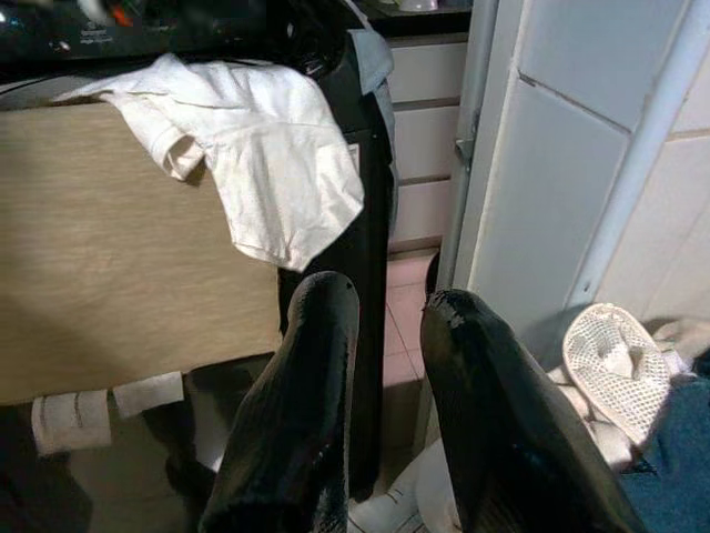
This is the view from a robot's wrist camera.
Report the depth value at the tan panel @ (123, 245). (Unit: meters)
0.394 m.
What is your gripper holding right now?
Nothing
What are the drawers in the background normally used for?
Storing things
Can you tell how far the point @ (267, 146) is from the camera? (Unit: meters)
0.361 m.
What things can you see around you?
I can see a white cloth, a tan panel on a black appliance, white drawers, a light-coloured door, pink floor tiles, and a pile of fabric items with a whitish mesh piece.
